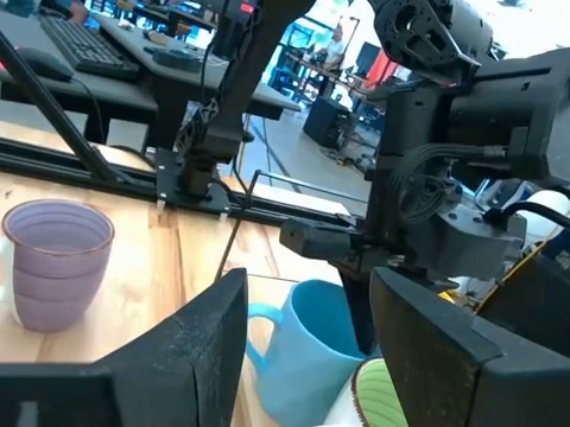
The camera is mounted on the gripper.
If the photo is rotated 180 degrees, on which side of the blue mug at pixel (x=310, y=361) does the lavender mug at pixel (x=40, y=229) appear, left or right?
right
To avoid crossing, the arm entering from the image's right edge should take which object, the blue mug at pixel (x=310, y=361) or the lavender mug at pixel (x=40, y=229)?
the blue mug
Viewing this photo on a small screen that starts at the top and scrolls down, which of the blue mug at pixel (x=310, y=361) or the lavender mug at pixel (x=40, y=229) comes into view first?
the lavender mug
Scanning this photo from bottom to top, which do you reach first, the lavender mug at pixel (x=40, y=229) or the blue mug at pixel (x=310, y=361)?
the blue mug
